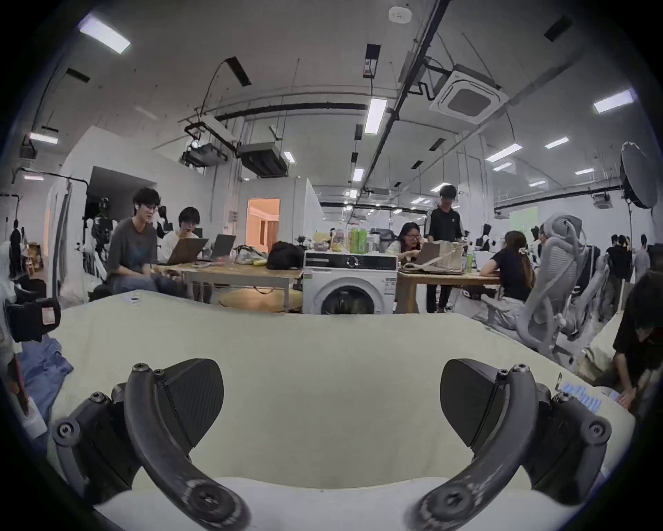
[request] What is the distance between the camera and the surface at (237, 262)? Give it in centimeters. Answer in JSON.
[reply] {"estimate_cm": 124.7}
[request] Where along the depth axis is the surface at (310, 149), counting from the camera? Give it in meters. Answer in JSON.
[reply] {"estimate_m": 6.913}
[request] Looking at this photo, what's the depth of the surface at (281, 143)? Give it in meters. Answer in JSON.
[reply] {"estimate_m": 6.164}
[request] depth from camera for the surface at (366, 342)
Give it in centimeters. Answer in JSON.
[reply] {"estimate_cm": 61.6}
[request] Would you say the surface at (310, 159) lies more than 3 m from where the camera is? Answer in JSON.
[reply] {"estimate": true}
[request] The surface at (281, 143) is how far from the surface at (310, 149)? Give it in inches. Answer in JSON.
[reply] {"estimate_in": 49.9}
